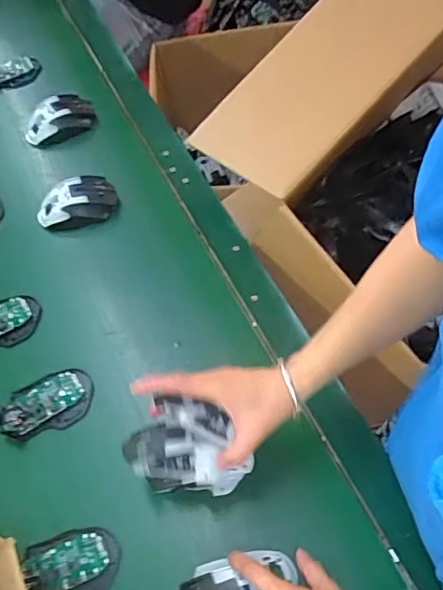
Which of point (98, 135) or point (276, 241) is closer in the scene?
point (276, 241)

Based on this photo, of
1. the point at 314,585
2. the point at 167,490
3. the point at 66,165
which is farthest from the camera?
the point at 66,165

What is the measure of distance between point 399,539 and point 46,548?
0.365 metres

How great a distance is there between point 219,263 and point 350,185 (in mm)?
272

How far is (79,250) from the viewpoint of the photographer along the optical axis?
0.755 meters

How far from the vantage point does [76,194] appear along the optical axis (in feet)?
2.535

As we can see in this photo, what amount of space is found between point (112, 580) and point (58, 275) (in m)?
0.403

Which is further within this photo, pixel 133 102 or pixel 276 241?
pixel 133 102

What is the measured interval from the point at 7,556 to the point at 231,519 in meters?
0.238

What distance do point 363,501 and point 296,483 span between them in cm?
7.4

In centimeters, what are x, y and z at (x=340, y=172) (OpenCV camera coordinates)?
(18.4, -18.4, 85.7)

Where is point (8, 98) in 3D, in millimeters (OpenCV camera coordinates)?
(-374, -338, 980)

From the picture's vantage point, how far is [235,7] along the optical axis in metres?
1.493

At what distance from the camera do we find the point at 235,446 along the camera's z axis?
0.468 meters

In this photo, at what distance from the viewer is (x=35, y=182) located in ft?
2.752

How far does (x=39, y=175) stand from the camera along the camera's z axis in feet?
2.792

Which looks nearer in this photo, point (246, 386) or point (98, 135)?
point (246, 386)

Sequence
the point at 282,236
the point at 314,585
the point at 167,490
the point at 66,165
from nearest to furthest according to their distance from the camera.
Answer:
the point at 314,585
the point at 167,490
the point at 282,236
the point at 66,165

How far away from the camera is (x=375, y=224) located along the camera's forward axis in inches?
33.28

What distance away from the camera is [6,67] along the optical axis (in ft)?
3.278

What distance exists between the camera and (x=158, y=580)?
0.512 meters

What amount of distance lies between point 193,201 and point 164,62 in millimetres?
650

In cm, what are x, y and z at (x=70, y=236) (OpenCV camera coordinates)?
(-21.4, -7.9, 76.3)
